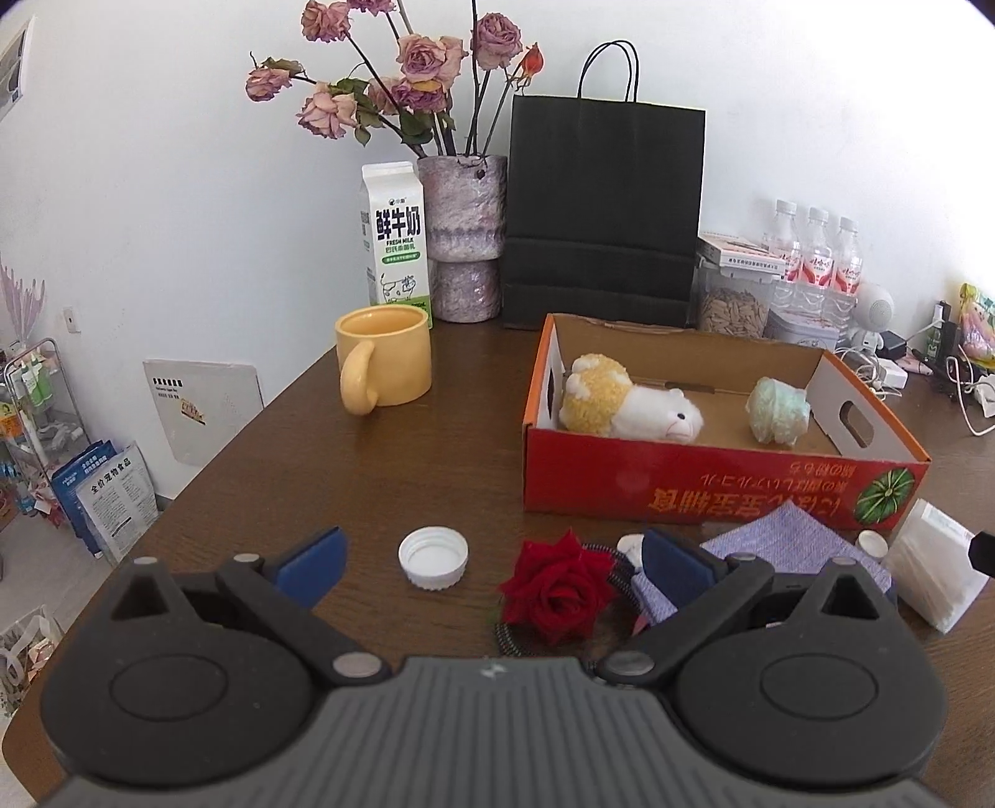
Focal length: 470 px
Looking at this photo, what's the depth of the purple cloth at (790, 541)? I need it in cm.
~23.6 centimetres

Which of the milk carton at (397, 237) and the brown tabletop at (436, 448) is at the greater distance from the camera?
the milk carton

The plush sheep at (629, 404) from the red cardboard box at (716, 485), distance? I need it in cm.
~10.5 centimetres

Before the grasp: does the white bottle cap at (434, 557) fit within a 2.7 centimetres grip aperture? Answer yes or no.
no

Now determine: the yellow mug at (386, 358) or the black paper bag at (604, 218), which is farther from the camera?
the black paper bag

